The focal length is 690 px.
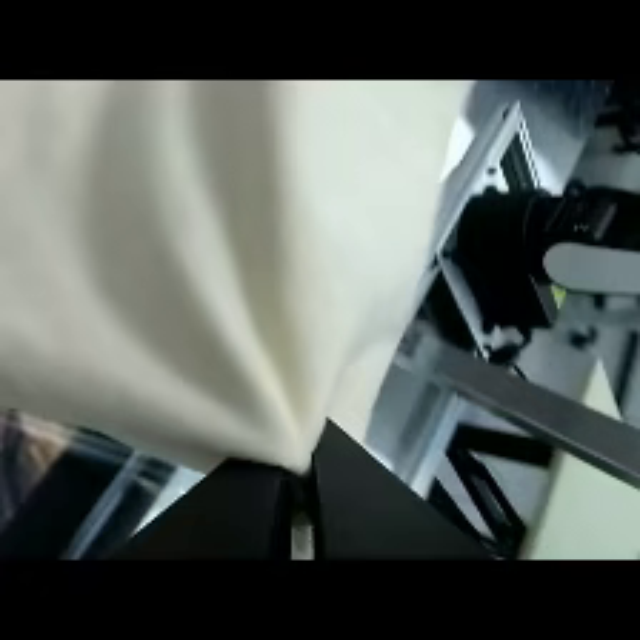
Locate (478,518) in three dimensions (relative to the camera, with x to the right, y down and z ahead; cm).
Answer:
(20.2, 21.1, 76.9)

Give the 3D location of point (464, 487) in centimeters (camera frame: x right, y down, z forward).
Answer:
(18.1, 17.0, 74.7)

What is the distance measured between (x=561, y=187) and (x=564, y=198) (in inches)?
11.17

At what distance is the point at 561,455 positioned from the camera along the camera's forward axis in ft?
2.829

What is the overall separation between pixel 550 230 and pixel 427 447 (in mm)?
239

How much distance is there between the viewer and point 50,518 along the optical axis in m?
0.427

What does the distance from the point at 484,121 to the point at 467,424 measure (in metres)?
0.336

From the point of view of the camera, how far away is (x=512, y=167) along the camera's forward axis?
0.806 metres

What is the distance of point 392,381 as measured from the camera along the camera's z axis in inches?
25.33

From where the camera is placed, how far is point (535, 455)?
0.857 m

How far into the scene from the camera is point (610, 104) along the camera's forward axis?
104.4cm

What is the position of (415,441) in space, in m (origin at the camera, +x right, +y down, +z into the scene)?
(0.115, 0.109, 0.674)

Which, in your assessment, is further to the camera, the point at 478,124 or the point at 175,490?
the point at 478,124

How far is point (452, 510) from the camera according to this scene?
0.733 meters

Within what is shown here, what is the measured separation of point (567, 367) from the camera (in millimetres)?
915

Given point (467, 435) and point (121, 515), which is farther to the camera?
point (467, 435)

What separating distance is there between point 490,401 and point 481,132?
371mm

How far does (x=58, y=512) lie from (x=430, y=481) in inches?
15.05

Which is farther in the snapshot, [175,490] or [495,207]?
[495,207]

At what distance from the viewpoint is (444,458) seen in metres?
0.717

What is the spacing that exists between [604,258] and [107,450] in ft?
1.500
